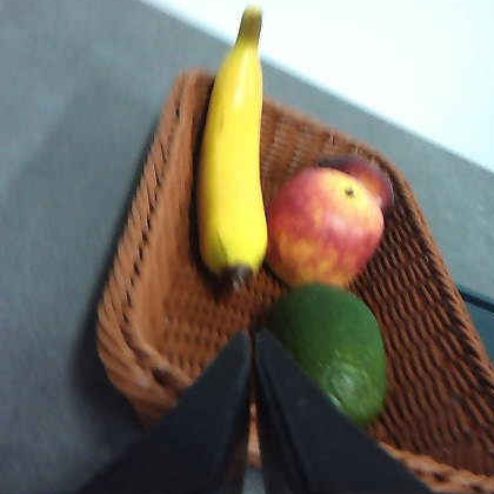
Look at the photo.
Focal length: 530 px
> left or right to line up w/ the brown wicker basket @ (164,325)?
left
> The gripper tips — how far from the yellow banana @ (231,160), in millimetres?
209 millimetres
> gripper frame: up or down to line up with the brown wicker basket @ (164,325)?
down
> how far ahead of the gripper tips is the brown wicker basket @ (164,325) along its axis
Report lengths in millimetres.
120 millimetres
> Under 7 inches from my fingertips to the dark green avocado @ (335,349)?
yes
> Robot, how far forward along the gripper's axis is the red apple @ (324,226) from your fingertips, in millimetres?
174 millimetres
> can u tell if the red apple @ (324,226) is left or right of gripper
right
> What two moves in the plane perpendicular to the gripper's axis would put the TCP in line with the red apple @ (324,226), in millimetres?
39 millimetres right and 38 millimetres down
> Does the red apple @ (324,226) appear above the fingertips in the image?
yes
